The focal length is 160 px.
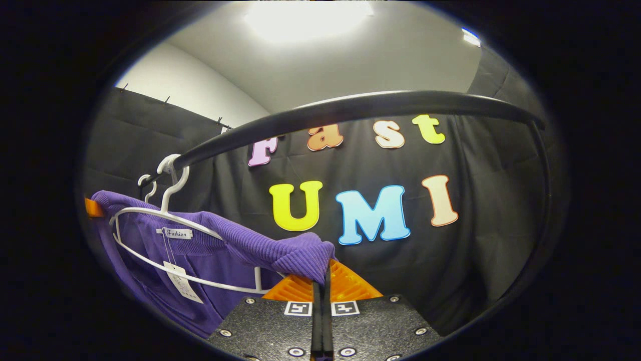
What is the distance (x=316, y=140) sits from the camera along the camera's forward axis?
1.025 metres

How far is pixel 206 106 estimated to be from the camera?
4.196ft

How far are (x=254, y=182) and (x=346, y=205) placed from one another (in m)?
0.637

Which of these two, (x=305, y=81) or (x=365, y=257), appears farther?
(x=305, y=81)

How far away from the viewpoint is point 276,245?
0.110m

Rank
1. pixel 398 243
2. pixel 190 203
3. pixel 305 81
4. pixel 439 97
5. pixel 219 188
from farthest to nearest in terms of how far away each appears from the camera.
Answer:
pixel 305 81 > pixel 219 188 > pixel 190 203 > pixel 398 243 > pixel 439 97

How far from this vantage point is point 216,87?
1400mm

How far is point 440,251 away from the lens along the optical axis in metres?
0.584

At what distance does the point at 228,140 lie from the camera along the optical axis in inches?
4.45

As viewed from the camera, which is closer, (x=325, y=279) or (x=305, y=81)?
(x=325, y=279)

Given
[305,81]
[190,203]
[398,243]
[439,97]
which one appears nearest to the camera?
[439,97]

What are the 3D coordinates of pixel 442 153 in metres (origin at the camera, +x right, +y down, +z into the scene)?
(0.737, -0.212, 0.751)

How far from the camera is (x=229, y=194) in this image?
0.989 metres

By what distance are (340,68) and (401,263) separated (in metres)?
2.669

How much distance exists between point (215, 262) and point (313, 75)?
2.726m

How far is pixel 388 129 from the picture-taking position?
91.4 cm

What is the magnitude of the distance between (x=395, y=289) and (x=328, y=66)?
2.823 meters

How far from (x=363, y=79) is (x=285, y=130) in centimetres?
280.5

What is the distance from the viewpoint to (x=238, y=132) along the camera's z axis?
109 mm

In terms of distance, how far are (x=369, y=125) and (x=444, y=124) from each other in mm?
574

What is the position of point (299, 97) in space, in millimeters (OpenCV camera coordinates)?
(-400, -1819, 2538)

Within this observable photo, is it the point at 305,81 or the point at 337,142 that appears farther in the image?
the point at 305,81

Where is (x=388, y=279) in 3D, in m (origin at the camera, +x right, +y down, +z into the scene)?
(0.334, 0.527, 0.608)
